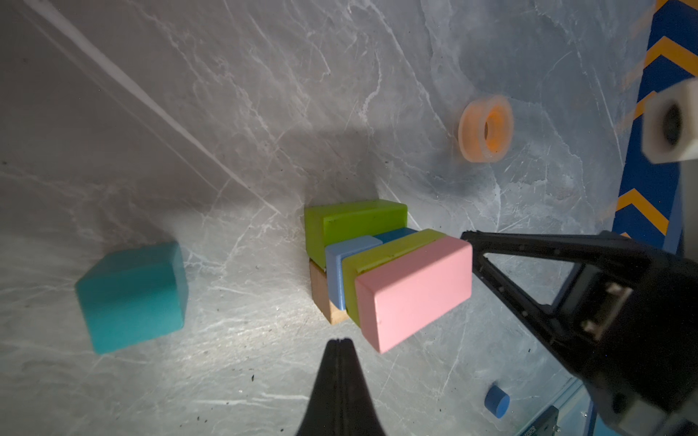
(1) The lime green brick at pixel (335, 223) and the pink brick at pixel (420, 285): which is further from the camera? Use a full sentence.
Solution: Of the lime green brick at pixel (335, 223) and the pink brick at pixel (420, 285), the one farther from the camera is the lime green brick.
(2) distance from camera to the teal cube at pixel (132, 291)? Use a full sentence.
Solution: From the viewpoint of this photo, the teal cube at pixel (132, 291) is 0.097 m away.
(3) To grasp the pink brick at pixel (420, 285), what opening width is needed? Use a full sentence.
Solution: The pink brick at pixel (420, 285) measures 0.032 m across.
(4) I'd like the distance from the camera to the light blue cube at pixel (340, 250). Use a full sentence.
Solution: From the lens, the light blue cube at pixel (340, 250) is about 0.127 m away.
